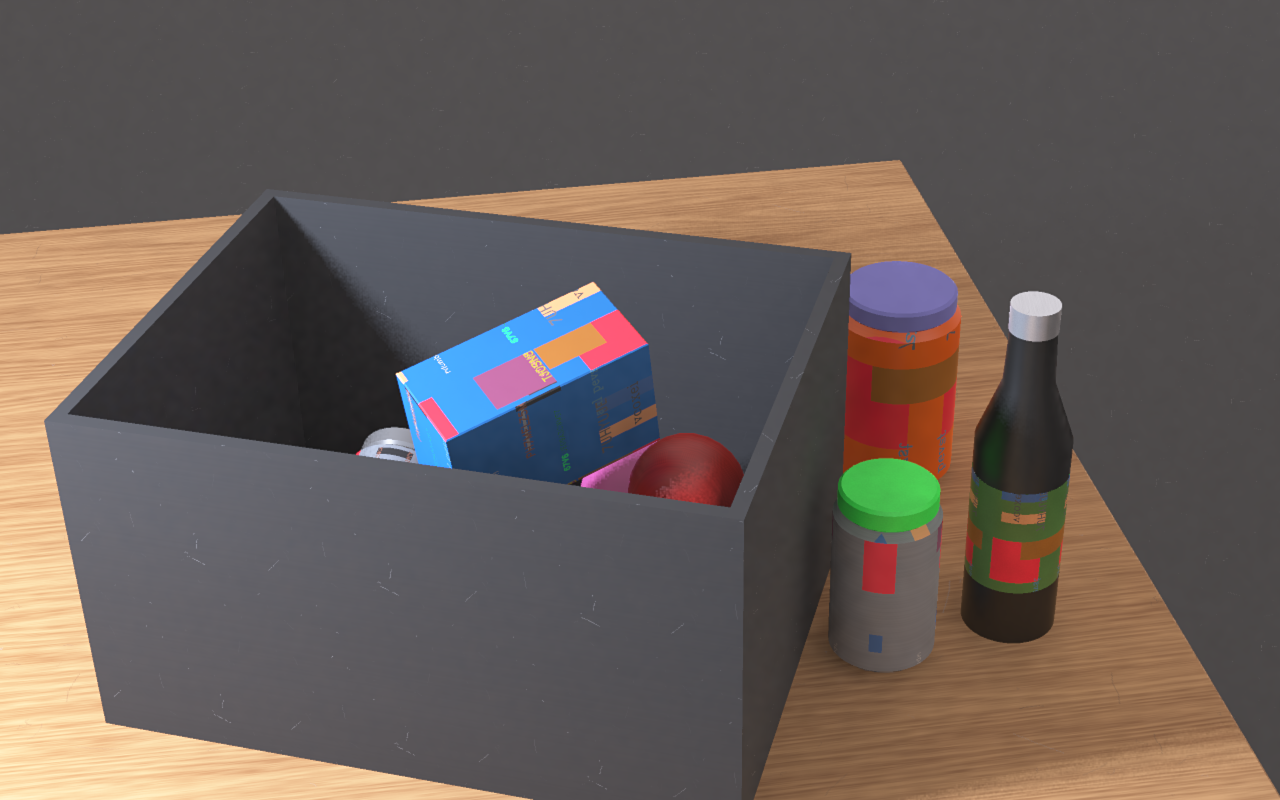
Q: How far away does the spot at pixel (102, 302) sit from the point where this was shot (cm)? No need to be exact. Reply in plain English.
A: Along the camera's viewing axis, the spot at pixel (102, 302) is 172 centimeters out.
Q: Can you tell how far the bottle located at (1019, 485) is from the camera (cm)? No need to be exact. Reply in plain English.
A: Looking through the camera, the bottle located at (1019, 485) is about 125 centimeters away.
Q: how much deeper in the frame is the spot at pixel (906, 248) than the jar located at (901, 365)
(in cm) No need to be exact. Reply in plain English.
A: The front-to-back separation from the jar located at (901, 365) back to the spot at pixel (906, 248) is 37 centimeters.
Q: depth check: the spot at pixel (1101, 102) vs the spot at pixel (100, 497), which is farther
Reply in plain English.
A: From the camera's viewpoint, the farther of the spot at pixel (1101, 102) and the spot at pixel (100, 497) is the spot at pixel (1101, 102).
Q: What's the camera depth reading for the spot at pixel (777, 273) (cm)? No need to be exact. Reply in plain English.
A: From the viewpoint of this photo, the spot at pixel (777, 273) is 131 centimeters away.
Q: Please determine how far apart the box located at (537, 394) and the spot at pixel (906, 248) are. (in cm) No need to be exact. Reply in plain English.
A: A string stretched from the box located at (537, 394) to the spot at pixel (906, 248) would measure 71 centimeters.
Q: 200 centimeters — is the box located at (537, 394) closer than that to the camera?
A: yes
